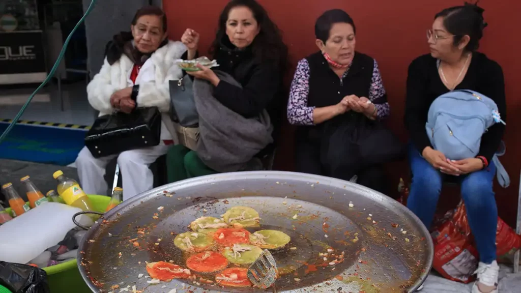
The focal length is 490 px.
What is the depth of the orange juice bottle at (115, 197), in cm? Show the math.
Edge pixels: (116, 186), (107, 211)
True size: about 12.3 cm
Apparent size = sqrt((116 - 107)^2 + (211 - 186)^2) = 27 px
Distance from the camera = focal length * true size / apparent size = 490 * 12.3 / 27 = 223.2 cm
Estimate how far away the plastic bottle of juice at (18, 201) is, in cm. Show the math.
Edge pixels: (4, 183), (23, 213)
True size: about 16.9 cm
Apparent size = sqrt((23 - 4)^2 + (213 - 183)^2) = 36 px
Distance from the camera = focal length * true size / apparent size = 490 * 16.9 / 36 = 230.0 cm
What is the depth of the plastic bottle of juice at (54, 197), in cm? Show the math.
Edge pixels: (51, 189), (63, 203)
True size: about 8.6 cm
Apparent size = sqrt((63 - 51)^2 + (203 - 189)^2) = 18 px
Distance from the camera = focal length * true size / apparent size = 490 * 8.6 / 18 = 234.1 cm
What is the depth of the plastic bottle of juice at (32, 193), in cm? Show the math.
Edge pixels: (26, 175), (39, 205)
True size: about 15.7 cm
Apparent size = sqrt((39 - 26)^2 + (205 - 175)^2) = 33 px
Distance from the camera = focal length * true size / apparent size = 490 * 15.7 / 33 = 233.1 cm
